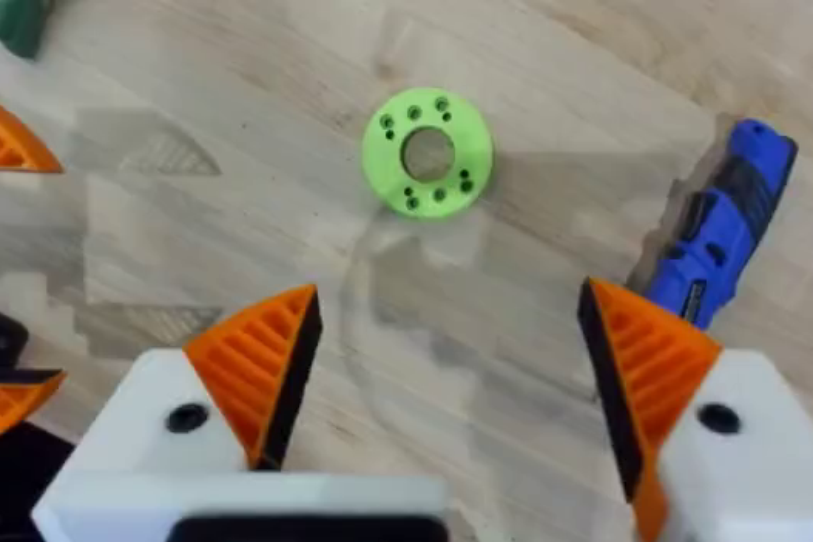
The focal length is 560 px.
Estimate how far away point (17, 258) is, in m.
0.419
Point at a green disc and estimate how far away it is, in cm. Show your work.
Position in the image: (420, 108)
Edge pixels: (428, 88), (428, 218)
Apparent size = 218 - 88 = 130 px
Physical size ≈ 8.6 cm
Depth = focal length * physical size / apparent size = 560 * 8.6 / 130 = 37.0 cm
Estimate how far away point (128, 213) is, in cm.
41.2
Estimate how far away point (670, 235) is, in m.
0.409
